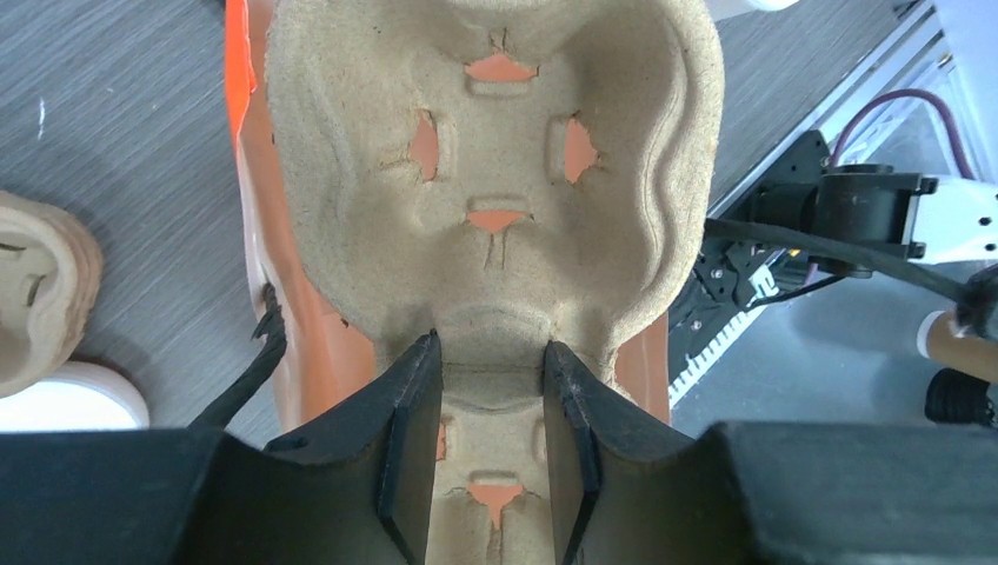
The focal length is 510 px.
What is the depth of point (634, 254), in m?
0.134
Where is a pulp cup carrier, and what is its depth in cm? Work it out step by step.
Pixel: (494, 118)
Edges: (311, 282), (684, 282)
Size in pixels = 684 − 311 = 373 px
True size ≈ 9.7 cm
Distance from the camera = focal length × true size / size in pixels = 510 × 9.7 / 373 = 13.3 cm
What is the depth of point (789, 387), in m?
0.572
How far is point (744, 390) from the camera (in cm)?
54.9
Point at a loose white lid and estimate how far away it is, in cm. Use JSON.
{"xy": [71, 406], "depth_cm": 30.5}
